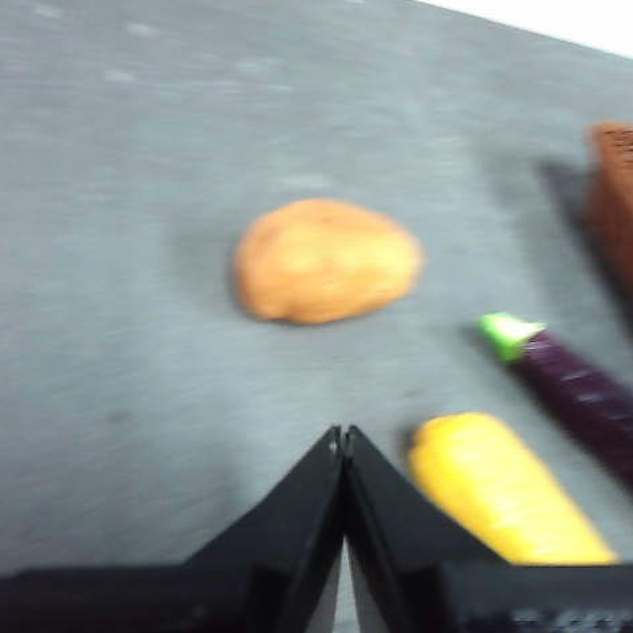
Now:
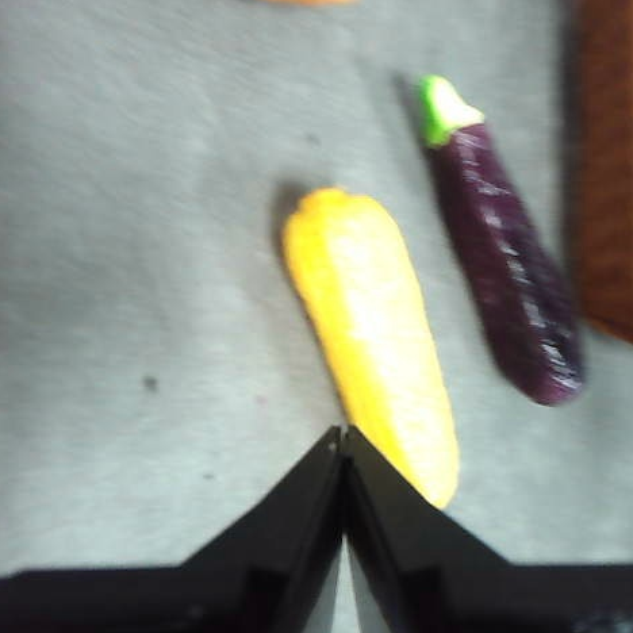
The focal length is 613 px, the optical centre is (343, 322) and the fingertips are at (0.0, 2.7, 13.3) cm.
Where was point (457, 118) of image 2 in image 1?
[521, 334]
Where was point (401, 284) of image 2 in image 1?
[523, 470]
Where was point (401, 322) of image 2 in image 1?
[538, 504]
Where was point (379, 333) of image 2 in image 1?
[521, 518]
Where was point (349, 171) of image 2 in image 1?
[450, 405]
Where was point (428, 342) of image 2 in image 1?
[571, 515]
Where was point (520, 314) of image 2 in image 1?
out of view
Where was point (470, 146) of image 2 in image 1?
[539, 349]
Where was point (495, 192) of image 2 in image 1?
[579, 375]
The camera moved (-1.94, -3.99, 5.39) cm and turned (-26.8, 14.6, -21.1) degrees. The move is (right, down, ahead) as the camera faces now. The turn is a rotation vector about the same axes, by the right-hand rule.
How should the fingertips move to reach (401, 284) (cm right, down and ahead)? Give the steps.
In image 1: (523, 470)
Lens distortion: small
Corrected for the turn = (523, 470) rotated by (26.8, -14.6, 21.1) degrees = (351, 207)
Shift in y = 207 − 284 = -77 px
Pixels from centre = 207 − 322 = -115 px
Depth = (focal length × move down − pixels from centre × move ahead) / shift = (613 × (-3.99) − (-115) × 5.39) / (-77) = (-2445.87 − (-619.85)) / (-77) = -1826.02 / (-77) = 23.7 cm
Right of the camera = (x − centre x) × depth / focal length = (401 − 343) × 23.7 / 613 = 2.2 cm
Down from the camera = (y − centre y) × depth / focal length = (284 − 322) × 23.7 / 613 = -1.5 cm
Offset = (right, down, depth) − fingertips = (2.2, -1.5, 23.7) − (0.0, 2.7, 13.3) = (2.2, -4.2, 10.4) cm
Would the fingertips close on that exact spot? no
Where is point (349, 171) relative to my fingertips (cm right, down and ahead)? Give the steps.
In image 1: (450, 405)
Lens distortion: small
Corrected for the turn = (450, 405) rotated by (26.8, -14.6, 21.1) degrees = (311, 121)
Shift in y = 121 − 171 = -50 px
Pixels from centre = 121 − 322 = -201 px
Depth = (focal length × move down − pixels from centre × move ahead) / shift = (613 × (-3.99) − (-201) × 5.39) / (-50) = (-2445.87 − (-1083.39)) / (-50) = -1362.48 / (-50) = 27.2 cm
Right of the camera = (x − centre x) × depth / focal length = (349 − 343) × 27.2 / 613 = 0.3 cm
Down from the camera = (y − centre y) × depth / focal length = (171 − 322) × 27.2 / 613 = -6.7 cm
Offset = (right, down, depth) − fingertips = (0.3, -6.7, 27.2) − (0.0, 2.7, 13.3) = (0.3, -9.4, 13.9) cm
Would the fingertips close on that exact spot? no
